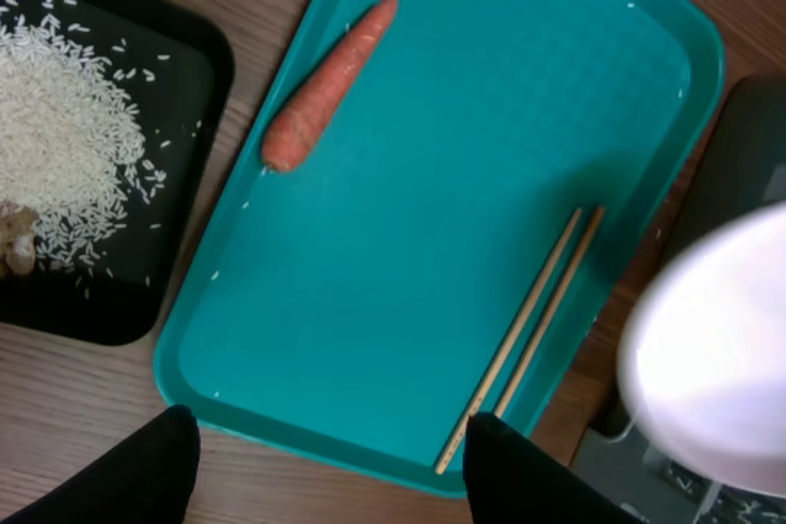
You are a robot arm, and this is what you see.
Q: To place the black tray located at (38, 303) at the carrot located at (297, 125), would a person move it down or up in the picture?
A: up
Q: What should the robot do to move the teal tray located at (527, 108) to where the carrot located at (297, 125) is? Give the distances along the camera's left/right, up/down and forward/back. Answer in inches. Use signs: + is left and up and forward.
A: (6.3, -1.2, -2.3)
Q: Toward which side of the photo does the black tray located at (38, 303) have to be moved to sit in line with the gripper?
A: right
